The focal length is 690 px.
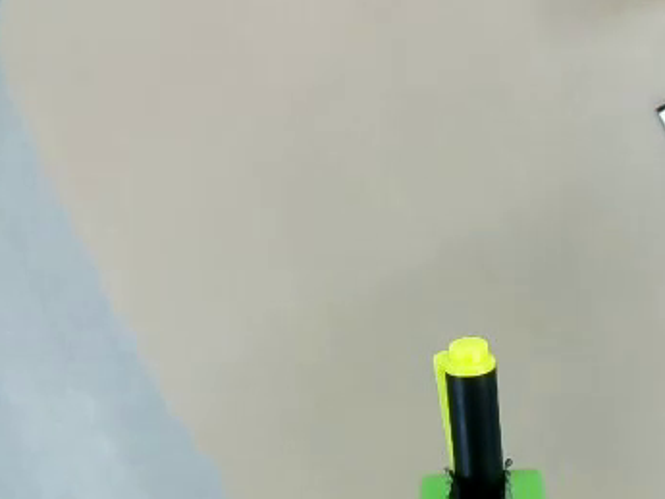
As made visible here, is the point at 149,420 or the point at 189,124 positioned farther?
the point at 149,420

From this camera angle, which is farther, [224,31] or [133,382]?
[133,382]

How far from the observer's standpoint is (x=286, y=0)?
1.414ft

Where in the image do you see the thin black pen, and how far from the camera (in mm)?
[477,476], 131 mm

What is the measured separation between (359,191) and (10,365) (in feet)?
3.963

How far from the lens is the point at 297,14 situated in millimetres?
430

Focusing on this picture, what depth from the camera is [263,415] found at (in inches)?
19.21

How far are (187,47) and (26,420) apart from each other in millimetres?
1199

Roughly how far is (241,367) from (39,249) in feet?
3.181

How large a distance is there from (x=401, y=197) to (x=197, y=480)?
1.003 m

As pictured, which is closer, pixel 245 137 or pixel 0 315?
pixel 245 137

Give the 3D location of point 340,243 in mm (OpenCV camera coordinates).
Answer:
(5, -4, 449)

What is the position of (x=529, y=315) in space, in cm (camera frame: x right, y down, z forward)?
(12.2, 4.0, 42.1)

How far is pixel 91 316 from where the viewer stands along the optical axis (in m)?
1.280

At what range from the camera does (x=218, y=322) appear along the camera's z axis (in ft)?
1.591

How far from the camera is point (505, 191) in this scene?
0.413 meters

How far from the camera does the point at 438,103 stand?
1.362ft

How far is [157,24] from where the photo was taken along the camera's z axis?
0.459 meters
